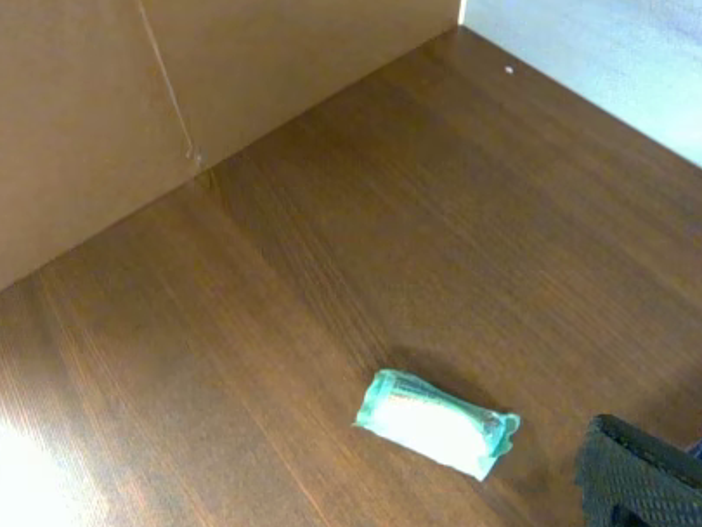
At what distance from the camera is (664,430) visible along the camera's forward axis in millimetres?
475

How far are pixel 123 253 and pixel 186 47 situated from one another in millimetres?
226

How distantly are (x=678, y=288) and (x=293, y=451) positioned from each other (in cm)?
38.5

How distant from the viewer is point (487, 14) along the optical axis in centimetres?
74.3

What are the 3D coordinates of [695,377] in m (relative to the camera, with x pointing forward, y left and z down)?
(0.499, -0.290, 0.096)

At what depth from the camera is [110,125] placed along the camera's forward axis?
52.9cm

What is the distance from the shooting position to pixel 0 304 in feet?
1.848

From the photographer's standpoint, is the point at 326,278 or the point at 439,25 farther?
the point at 439,25

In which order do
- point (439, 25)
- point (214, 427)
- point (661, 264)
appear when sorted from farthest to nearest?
point (439, 25) → point (661, 264) → point (214, 427)

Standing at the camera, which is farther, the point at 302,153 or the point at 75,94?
the point at 302,153

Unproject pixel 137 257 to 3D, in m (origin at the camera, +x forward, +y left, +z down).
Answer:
(0.589, 0.230, -0.007)

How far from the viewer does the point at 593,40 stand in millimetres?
643

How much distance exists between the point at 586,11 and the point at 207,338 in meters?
0.536

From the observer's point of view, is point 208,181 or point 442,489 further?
point 208,181

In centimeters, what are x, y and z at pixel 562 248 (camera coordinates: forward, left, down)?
(57.6, -20.8, -1.5)

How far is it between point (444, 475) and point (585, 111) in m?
0.459

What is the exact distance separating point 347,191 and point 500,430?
11.94 inches

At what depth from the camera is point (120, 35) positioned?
475 millimetres

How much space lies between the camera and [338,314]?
0.543 m

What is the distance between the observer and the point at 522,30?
714 millimetres

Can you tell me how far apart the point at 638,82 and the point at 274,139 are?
0.410 meters

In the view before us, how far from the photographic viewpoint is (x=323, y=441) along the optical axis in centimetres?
47.8

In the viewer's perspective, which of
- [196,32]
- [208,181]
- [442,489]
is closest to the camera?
[442,489]
